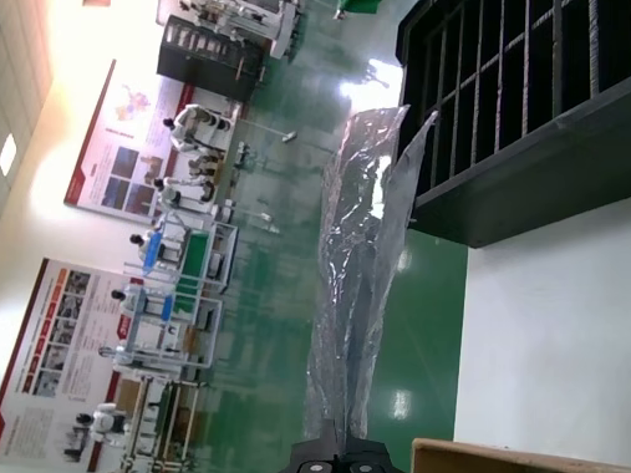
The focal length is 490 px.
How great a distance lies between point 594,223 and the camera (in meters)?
0.52

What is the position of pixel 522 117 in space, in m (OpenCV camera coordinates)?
(0.213, -0.122, 0.506)

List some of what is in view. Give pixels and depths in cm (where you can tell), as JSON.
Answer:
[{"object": "slotted container", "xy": [544, 85], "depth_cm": 48.5}, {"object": "box wall", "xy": [482, 464]}, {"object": "bag", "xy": [357, 273]}]

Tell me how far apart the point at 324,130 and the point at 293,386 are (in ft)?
7.31

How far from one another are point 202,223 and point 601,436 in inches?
286.01

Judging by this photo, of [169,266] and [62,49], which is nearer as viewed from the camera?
[169,266]

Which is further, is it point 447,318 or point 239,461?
point 239,461

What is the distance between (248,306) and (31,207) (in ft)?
13.85

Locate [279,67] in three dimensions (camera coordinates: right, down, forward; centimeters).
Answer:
(-52.5, -244.7, 719.5)

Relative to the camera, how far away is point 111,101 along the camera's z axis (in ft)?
26.66

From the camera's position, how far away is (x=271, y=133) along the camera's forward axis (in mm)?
6585

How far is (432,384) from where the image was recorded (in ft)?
6.68

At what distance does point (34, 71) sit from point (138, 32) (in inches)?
77.75

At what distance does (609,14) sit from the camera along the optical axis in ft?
1.39

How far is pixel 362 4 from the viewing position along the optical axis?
182.0 cm

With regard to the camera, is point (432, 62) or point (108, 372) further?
point (108, 372)

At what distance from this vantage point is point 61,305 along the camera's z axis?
7.19 m

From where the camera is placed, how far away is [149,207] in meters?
7.95
